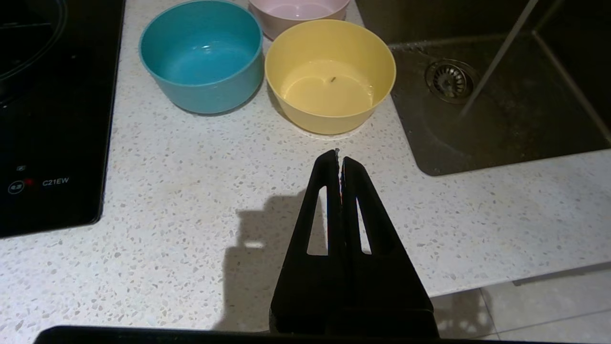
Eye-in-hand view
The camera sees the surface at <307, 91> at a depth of 13 inches.
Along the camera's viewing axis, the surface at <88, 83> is 13 inches out.
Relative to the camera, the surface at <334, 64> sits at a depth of 13 inches.
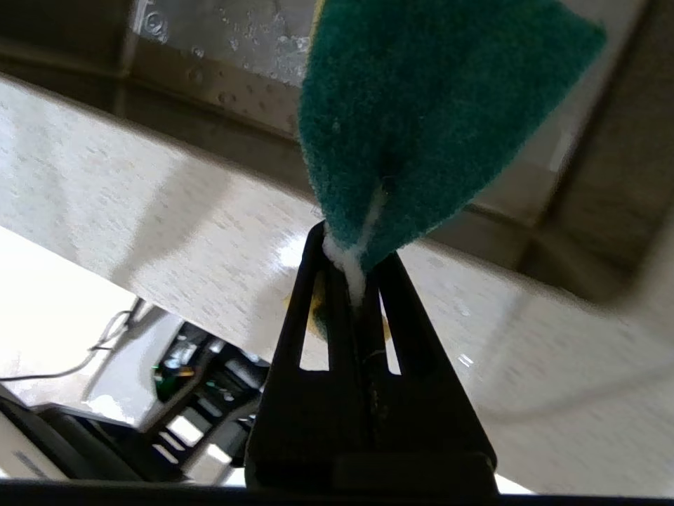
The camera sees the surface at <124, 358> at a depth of 42 inches.
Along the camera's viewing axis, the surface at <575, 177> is 16 inches out.
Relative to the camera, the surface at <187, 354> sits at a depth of 40 inches.
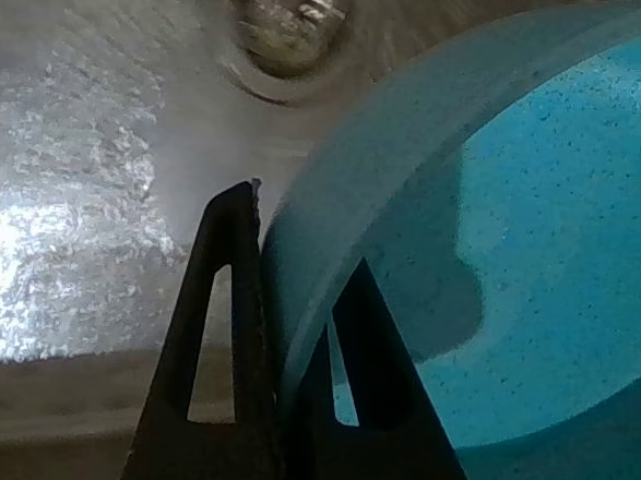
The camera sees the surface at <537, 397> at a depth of 7 inches.
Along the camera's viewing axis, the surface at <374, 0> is 18 inches out.
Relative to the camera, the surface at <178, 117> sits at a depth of 16 inches.
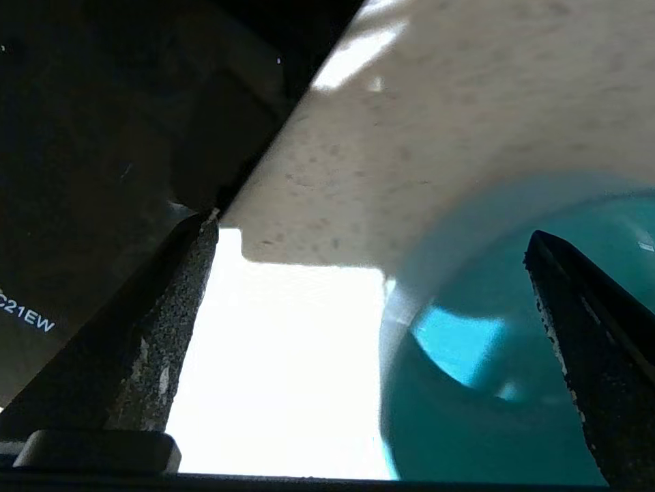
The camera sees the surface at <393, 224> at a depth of 6 inches.
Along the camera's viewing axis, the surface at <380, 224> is 6 inches out.
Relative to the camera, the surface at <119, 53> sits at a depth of 5 inches.
